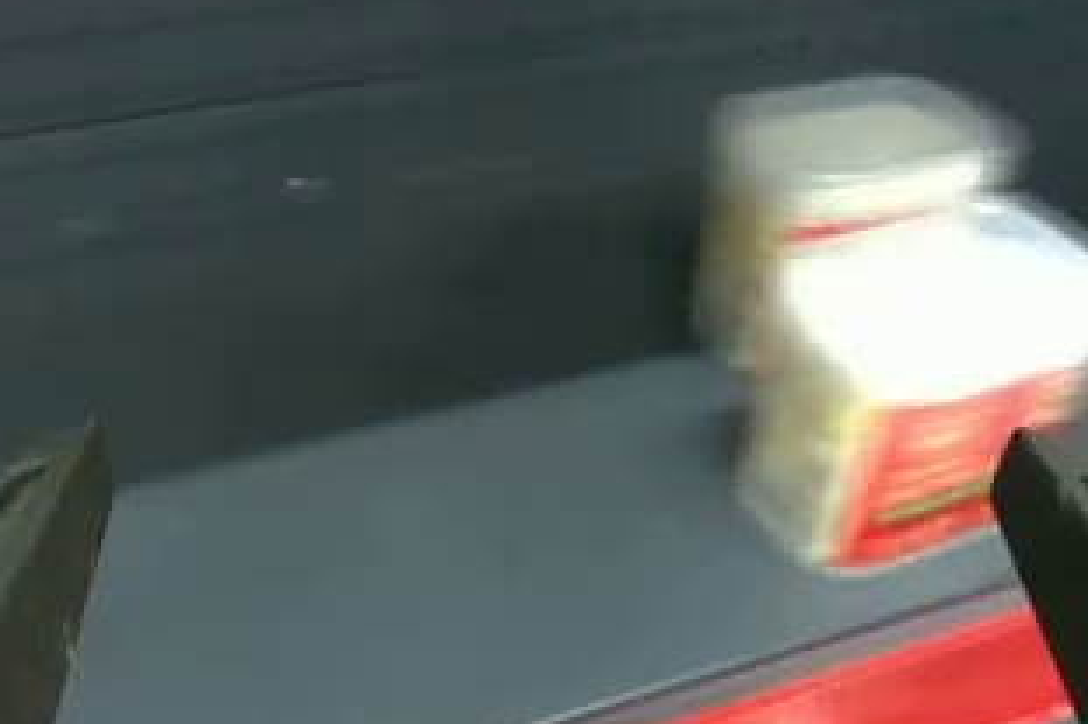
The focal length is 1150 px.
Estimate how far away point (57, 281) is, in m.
0.437
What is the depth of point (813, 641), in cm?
31.2
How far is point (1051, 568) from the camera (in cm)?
11.7
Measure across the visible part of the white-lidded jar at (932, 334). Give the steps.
Actual size ≈ 12.3 cm
Opposite edges: (797, 556), (1014, 201)
Size in pixels = √((1014 − 797)² + (556 − 201)²) = 416 px
